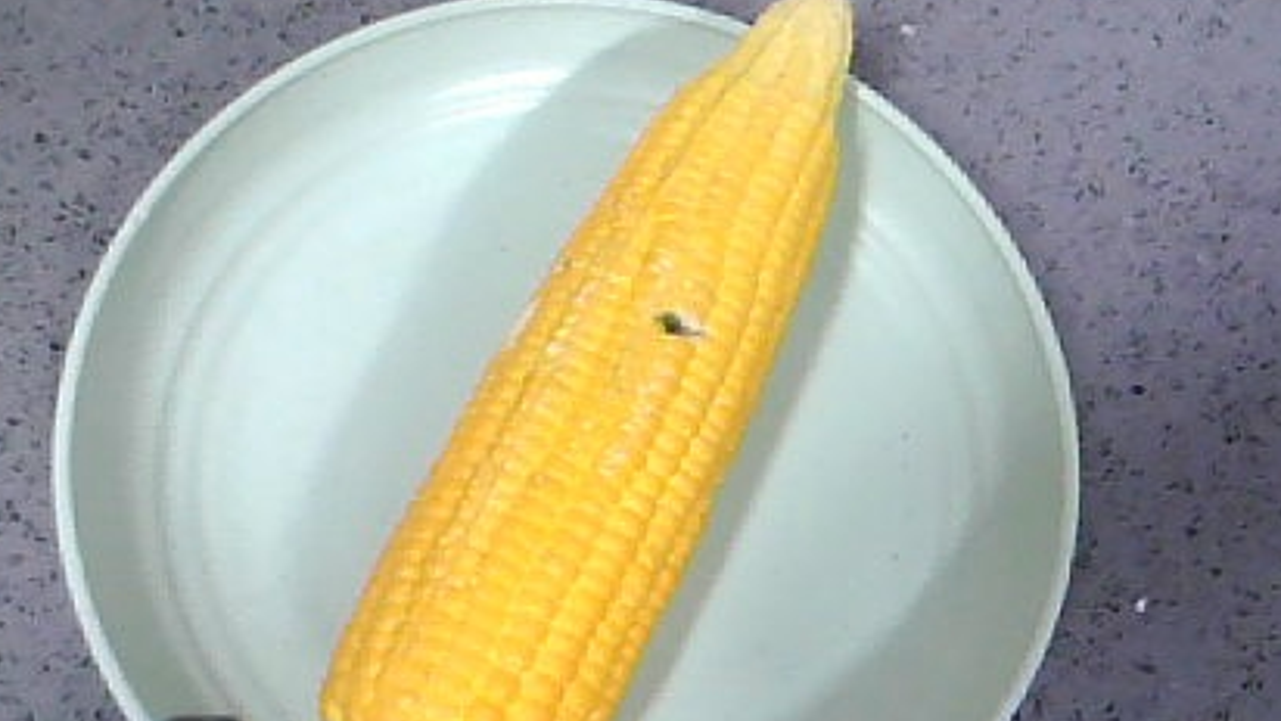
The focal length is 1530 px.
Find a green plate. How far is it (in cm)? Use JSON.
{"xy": [303, 299], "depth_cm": 29.9}
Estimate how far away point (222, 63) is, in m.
0.323
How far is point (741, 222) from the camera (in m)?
0.275
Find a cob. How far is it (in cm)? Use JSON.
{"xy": [523, 579], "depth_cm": 24.9}
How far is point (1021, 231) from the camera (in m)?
0.337
